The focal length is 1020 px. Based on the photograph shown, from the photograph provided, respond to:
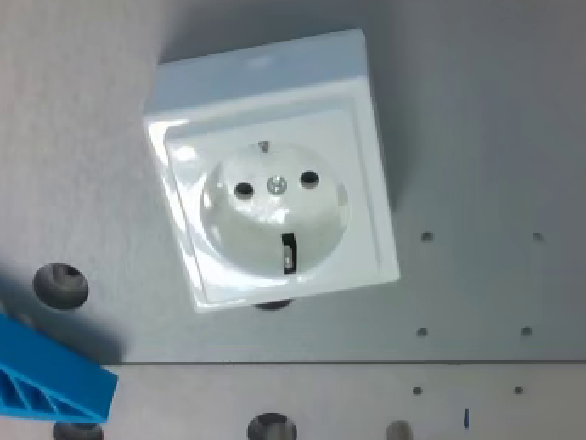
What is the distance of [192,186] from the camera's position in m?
0.28

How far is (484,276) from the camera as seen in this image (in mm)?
347

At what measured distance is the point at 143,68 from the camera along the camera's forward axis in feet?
1.05

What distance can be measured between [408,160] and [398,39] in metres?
0.04

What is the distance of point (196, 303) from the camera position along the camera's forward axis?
0.973 ft

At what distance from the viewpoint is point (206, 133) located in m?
0.28

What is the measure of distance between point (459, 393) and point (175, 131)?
15.2 cm

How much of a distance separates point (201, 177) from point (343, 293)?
89 mm

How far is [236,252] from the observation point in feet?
0.96

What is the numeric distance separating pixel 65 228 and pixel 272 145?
9.4 centimetres

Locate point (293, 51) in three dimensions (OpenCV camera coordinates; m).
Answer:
(0.000, -0.048, 0.303)

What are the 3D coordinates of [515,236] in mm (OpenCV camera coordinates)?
(73, 5, 341)

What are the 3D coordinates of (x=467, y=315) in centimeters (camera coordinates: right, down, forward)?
(5.9, 3.2, 35.3)

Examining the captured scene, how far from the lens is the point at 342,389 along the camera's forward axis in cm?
36.6

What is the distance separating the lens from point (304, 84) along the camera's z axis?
0.28 meters

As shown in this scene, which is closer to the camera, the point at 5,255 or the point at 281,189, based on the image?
the point at 281,189

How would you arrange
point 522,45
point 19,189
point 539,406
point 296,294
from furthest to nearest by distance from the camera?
point 539,406, point 19,189, point 522,45, point 296,294

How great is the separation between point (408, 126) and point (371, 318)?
6.9 centimetres

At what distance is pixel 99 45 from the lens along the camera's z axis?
12.47 inches

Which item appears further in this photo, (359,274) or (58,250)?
(58,250)

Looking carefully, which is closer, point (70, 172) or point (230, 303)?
point (230, 303)

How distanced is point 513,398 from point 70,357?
156 mm

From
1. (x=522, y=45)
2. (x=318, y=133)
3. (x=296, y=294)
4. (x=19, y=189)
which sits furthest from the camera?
(x=19, y=189)
